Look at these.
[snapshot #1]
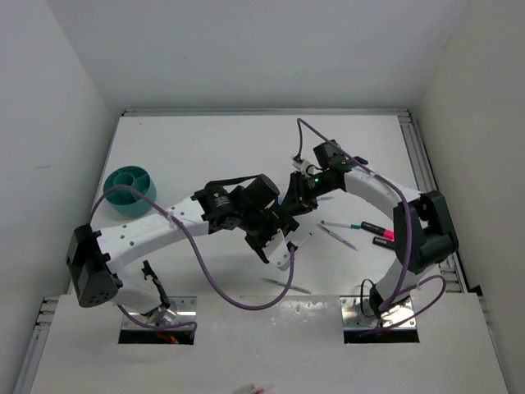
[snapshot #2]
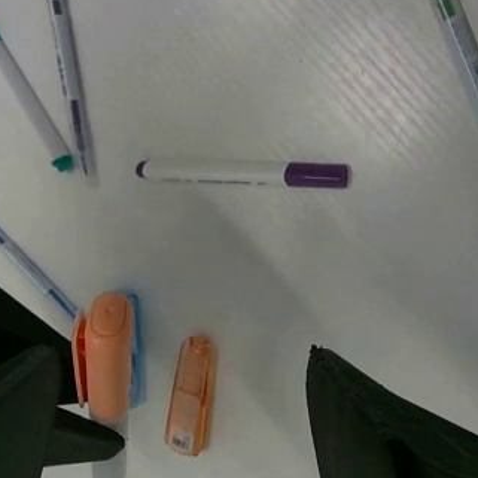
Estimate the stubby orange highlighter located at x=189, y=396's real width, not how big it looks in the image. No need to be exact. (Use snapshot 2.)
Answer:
3cm
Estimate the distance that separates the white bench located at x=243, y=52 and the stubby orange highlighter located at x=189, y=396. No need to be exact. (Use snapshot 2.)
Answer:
20cm
